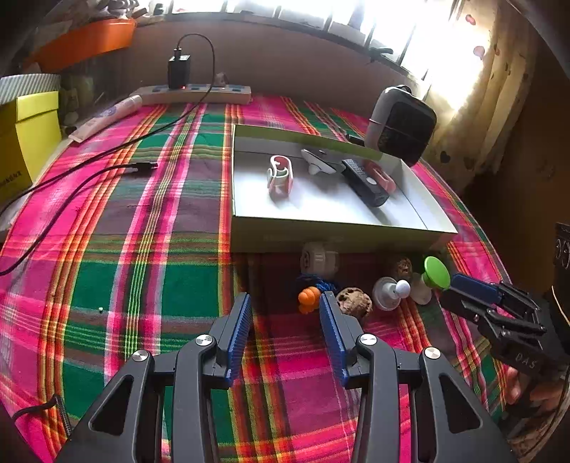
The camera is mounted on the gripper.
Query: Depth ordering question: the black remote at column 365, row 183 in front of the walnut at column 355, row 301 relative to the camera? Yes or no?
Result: No
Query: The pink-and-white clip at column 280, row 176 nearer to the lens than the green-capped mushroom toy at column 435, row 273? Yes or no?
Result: No
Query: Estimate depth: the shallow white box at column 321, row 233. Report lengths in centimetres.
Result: About 15.1 cm
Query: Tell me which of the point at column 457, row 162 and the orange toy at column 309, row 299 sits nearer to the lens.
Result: The orange toy at column 309, row 299
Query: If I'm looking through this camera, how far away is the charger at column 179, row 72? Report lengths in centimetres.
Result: About 28.7 cm
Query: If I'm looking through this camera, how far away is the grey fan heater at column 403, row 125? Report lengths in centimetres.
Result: About 28.2 cm
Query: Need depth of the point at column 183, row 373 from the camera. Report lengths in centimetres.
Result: About 5.8 cm
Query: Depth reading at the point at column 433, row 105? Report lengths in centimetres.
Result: About 52.7 cm
